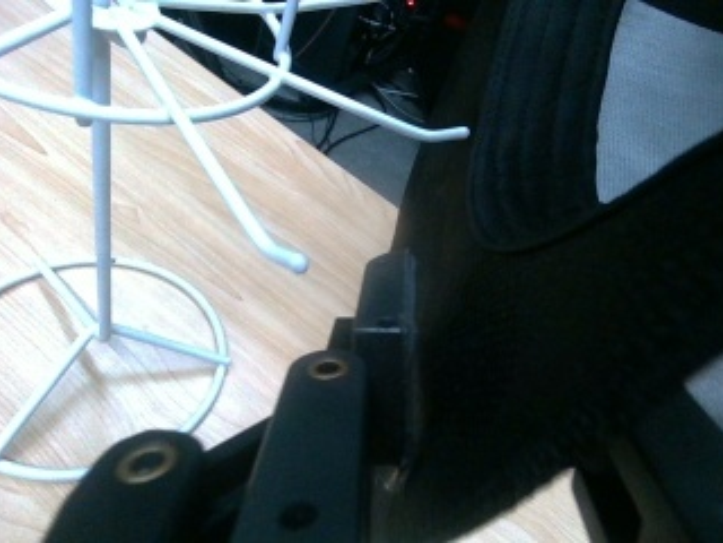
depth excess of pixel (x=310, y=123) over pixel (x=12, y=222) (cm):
139.4
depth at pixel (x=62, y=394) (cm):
26.4
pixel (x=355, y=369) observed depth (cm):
7.5
